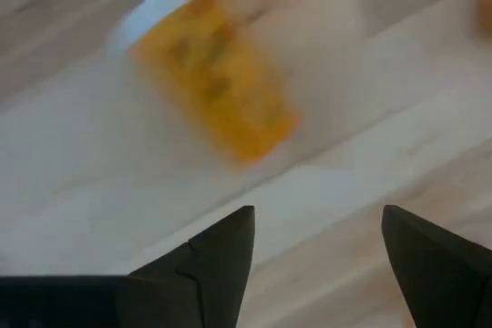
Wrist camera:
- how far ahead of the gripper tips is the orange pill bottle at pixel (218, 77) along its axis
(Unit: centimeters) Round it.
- 6 centimeters or so.
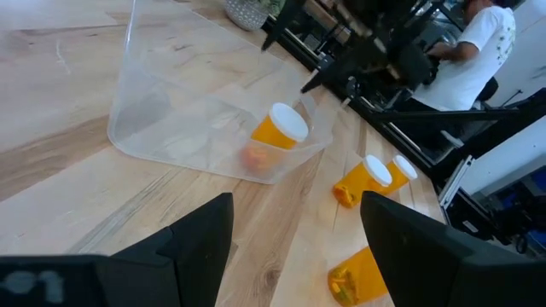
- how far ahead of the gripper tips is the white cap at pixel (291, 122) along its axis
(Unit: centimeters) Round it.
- 17 centimeters or so.
